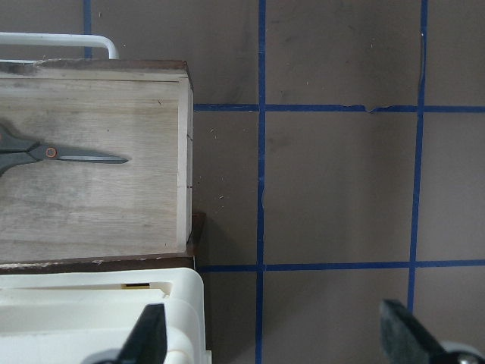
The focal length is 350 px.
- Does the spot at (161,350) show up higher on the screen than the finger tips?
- No.
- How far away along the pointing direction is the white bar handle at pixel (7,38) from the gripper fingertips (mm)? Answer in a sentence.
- The approach-axis offset between the TCP and the white bar handle at pixel (7,38) is 212 millimetres.
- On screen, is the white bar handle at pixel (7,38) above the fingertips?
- Yes.
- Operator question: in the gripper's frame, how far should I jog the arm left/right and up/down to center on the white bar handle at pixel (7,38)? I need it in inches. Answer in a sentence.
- The sideways and vertical offset from the gripper's axis to the white bar handle at pixel (7,38) is 10.0 inches to the left and 7.2 inches up.
